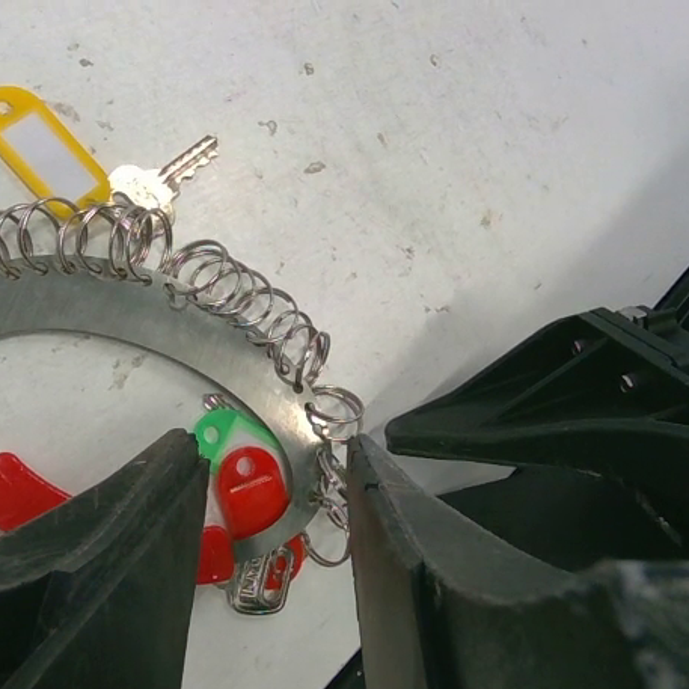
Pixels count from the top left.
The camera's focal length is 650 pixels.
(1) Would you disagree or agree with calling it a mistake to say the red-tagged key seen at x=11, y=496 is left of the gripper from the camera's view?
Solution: Disagree
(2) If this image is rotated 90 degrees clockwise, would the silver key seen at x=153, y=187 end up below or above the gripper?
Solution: Above
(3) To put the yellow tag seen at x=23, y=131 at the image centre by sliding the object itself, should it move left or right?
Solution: Right
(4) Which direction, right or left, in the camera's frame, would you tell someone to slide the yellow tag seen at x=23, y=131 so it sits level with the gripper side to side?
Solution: Right
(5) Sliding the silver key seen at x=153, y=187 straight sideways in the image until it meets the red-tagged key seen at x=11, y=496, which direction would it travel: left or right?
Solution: Left
